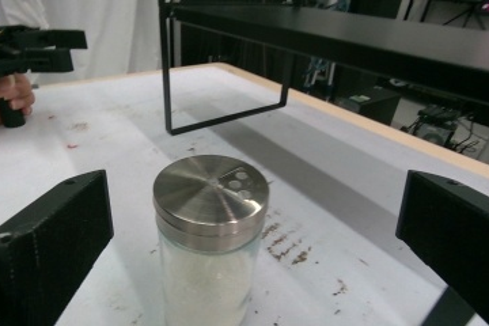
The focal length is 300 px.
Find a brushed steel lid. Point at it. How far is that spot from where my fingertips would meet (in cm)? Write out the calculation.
Where the fingertips would meet: at (250, 179), depth ≈ 11.2 cm
Brushed steel lid: at (209, 188), depth ≈ 12.2 cm
Ahead = object depth − fingertip depth = 12.2 − 11.2 = 1.0 cm
Right of the fingertips ≈ -1.6 cm
Down from the fingertips ≈ 0.4 cm
Total distance = √(ahead² + right² + down²) = √(1.0² + (-1.6)² + 0.4²) = 1.9 cm
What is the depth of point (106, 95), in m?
0.480
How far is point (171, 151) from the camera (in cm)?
34.2
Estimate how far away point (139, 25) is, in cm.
168.0
